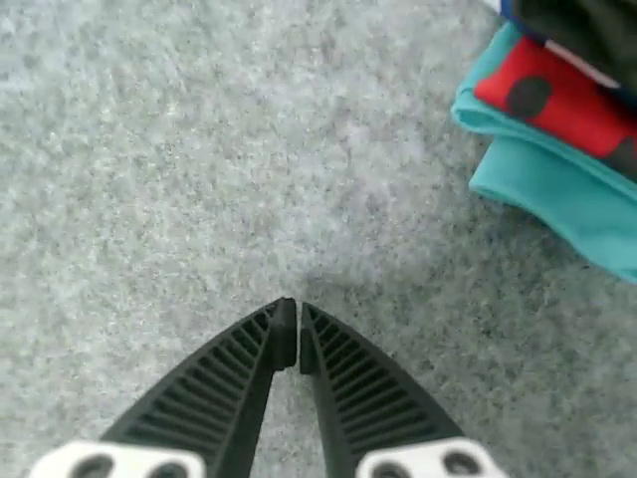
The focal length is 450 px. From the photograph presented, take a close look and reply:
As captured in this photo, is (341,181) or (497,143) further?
(341,181)

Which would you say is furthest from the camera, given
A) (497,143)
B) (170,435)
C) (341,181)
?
(341,181)

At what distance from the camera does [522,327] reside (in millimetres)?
132

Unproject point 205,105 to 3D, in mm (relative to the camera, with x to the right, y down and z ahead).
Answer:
(-42, -46, 153)

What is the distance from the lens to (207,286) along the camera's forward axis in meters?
0.141

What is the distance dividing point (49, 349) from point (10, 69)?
0.333ft

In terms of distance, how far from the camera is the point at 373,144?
0.478ft

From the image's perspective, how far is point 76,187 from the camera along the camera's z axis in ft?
0.494

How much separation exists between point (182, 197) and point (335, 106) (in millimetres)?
59

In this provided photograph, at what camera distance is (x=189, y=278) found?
0.466 feet

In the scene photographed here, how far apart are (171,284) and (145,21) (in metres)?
0.095

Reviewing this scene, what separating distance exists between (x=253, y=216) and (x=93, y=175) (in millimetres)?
57

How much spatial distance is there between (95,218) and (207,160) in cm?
4.1

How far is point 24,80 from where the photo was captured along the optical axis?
16.0 cm

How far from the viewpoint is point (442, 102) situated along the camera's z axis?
0.480 ft

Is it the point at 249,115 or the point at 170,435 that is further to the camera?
the point at 249,115

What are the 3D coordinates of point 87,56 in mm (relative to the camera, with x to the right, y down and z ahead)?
(-86, -65, 160)

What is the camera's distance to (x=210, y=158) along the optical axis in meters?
0.149

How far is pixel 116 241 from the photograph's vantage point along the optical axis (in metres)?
0.146

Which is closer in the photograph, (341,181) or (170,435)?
(170,435)

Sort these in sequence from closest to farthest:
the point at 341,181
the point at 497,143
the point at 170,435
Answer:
the point at 170,435 < the point at 497,143 < the point at 341,181

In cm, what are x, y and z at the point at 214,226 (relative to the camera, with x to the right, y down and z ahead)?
(-3.7, -0.4, 14.5)

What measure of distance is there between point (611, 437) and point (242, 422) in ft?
0.340
